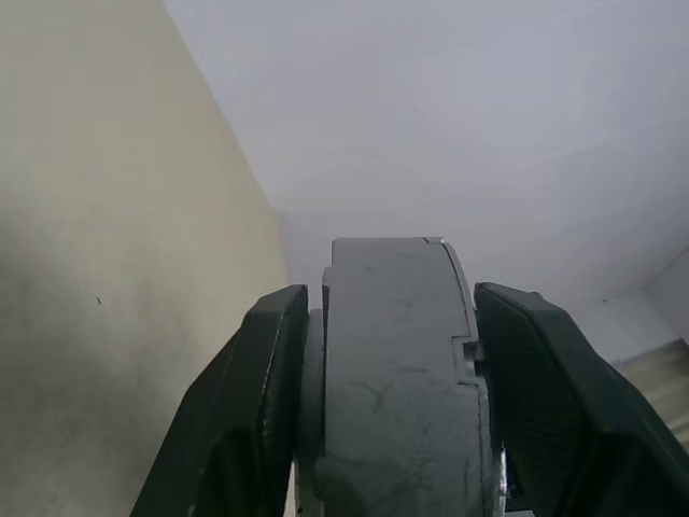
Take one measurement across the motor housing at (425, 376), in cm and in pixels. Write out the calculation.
Actual size ≈ 2.7 cm
Edge pixels: (324, 376), (481, 376)
Size in the image = 481 - 324 = 157 px
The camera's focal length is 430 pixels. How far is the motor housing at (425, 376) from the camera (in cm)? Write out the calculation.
Depth = focal length * actual size / size in the image = 430 * 2.7 / 157 = 7.4 cm
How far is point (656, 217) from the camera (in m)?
0.957
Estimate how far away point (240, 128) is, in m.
0.568
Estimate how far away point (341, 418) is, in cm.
7.0
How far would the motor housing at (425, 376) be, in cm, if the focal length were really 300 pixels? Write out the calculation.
Depth = focal length * actual size / size in the image = 300 * 2.7 / 157 = 5.2 cm
